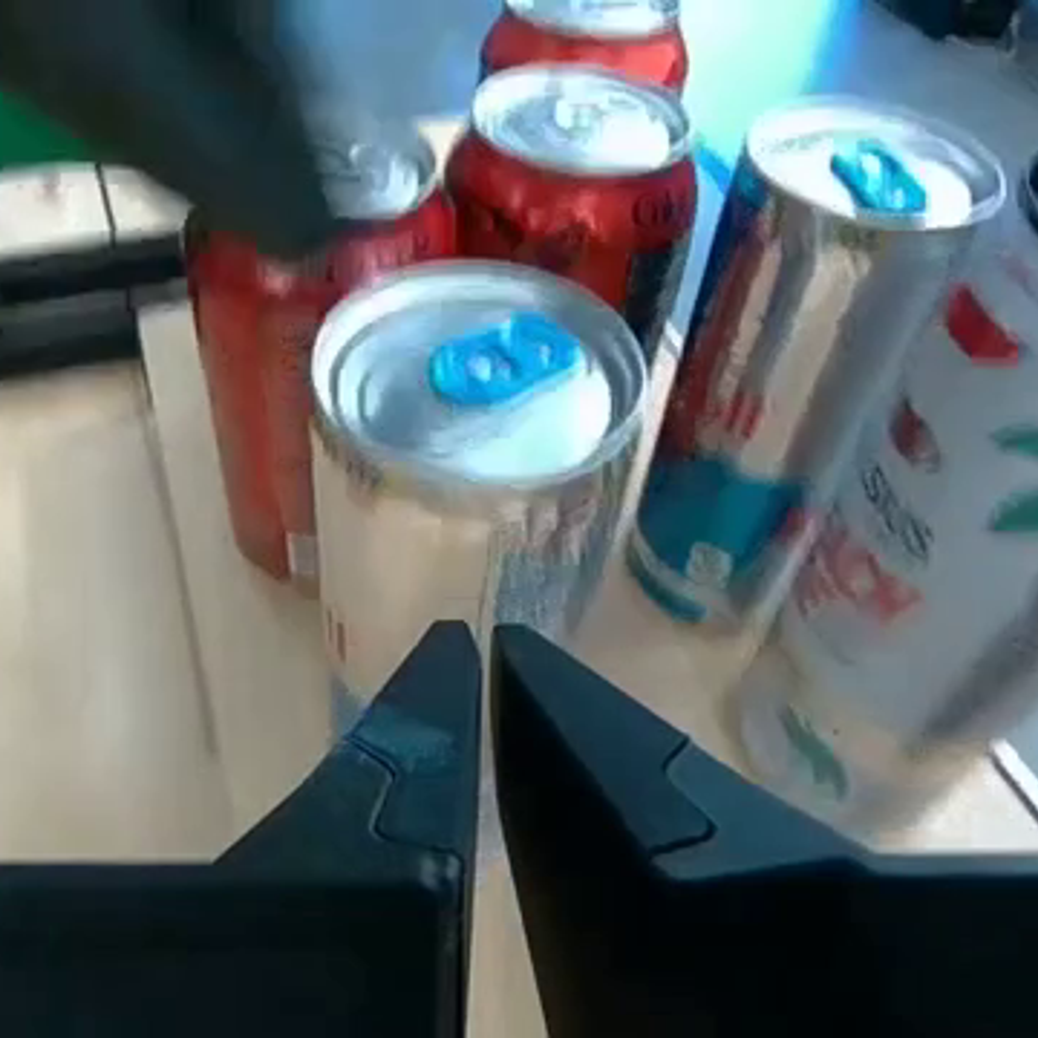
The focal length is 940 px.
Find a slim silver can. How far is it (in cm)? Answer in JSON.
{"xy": [863, 197], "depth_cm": 18.4}
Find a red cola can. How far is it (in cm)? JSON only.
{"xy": [569, 177], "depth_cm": 21.1}
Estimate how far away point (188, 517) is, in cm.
30.1
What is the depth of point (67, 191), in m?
0.520
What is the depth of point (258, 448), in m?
0.234
